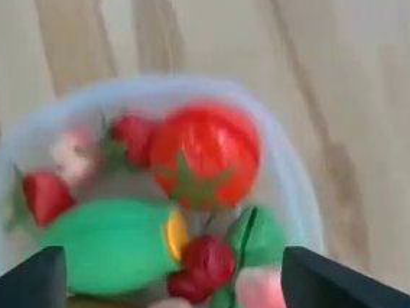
From the lens, the red tomato near (x=205, y=157) is about 215 mm away.
Width-wise, the red tomato near (x=205, y=157) comes in at 54 mm.
